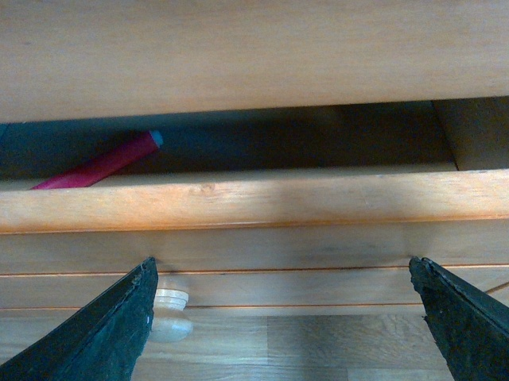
> If the round knob at (172, 325) were perfectly sharp in this shot, would any blur on the pink marker at (91, 172) come from it being in front of the focus or behind the focus?
(1) in front of the focus (2) behind the focus
(2) behind the focus
> To slide the pink marker at (91, 172) toward the centre of the photo, which side of it should I push, right or left?
(1) right (2) left
(2) left
> Measuring how far the pink marker at (91, 172) is from the round knob at (172, 325), with the tape's end hooked on the round knob at (172, 325), which way does the tape run across the photo: left or right?
(1) right (2) left
(2) left
> If a lamp at the camera lit two equally pale objects, which would get more light, the pink marker at (91, 172) or the round knob at (172, 325)?
(1) the pink marker (2) the round knob
(2) the round knob
